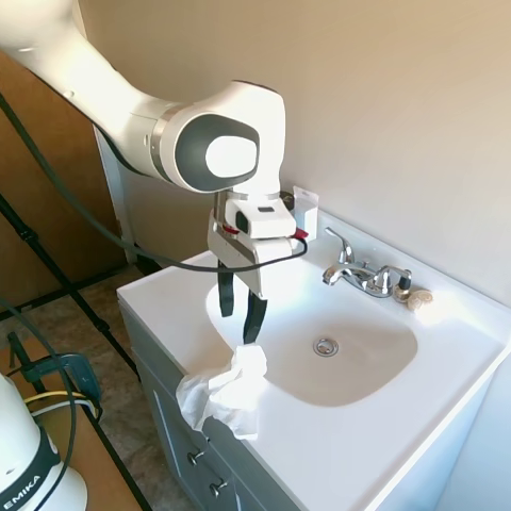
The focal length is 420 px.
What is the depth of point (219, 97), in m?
0.483
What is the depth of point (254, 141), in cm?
48.1
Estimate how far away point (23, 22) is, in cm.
29.5
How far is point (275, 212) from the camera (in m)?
0.541
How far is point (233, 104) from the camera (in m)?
0.478
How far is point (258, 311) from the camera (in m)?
0.584
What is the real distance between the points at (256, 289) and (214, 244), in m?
0.148
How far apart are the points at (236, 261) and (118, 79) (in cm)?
26.0
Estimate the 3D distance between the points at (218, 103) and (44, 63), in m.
0.165
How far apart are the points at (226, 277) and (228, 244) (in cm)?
6.9
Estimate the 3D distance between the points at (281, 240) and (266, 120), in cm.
14.7
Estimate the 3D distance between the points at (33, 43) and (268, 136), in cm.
25.4
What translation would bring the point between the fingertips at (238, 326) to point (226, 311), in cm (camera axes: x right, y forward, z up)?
-2.5, 2.6, 2.0
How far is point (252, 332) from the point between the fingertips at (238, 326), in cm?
5.3
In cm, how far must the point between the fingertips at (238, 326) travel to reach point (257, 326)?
5.9
